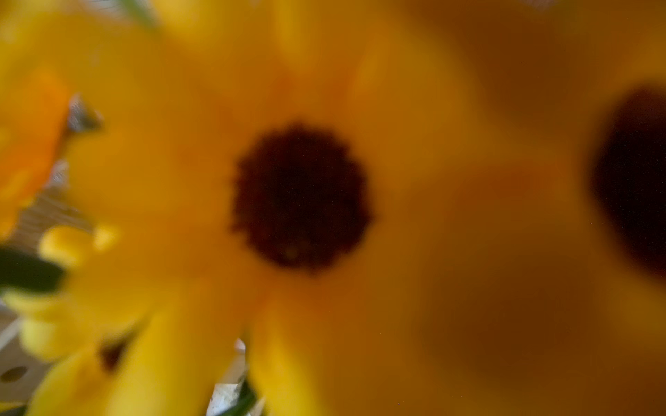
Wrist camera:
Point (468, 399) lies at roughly 66 mm from the camera.
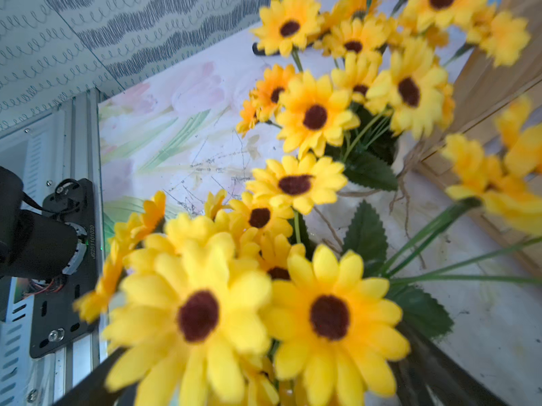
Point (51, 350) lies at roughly 237 mm from the camera.
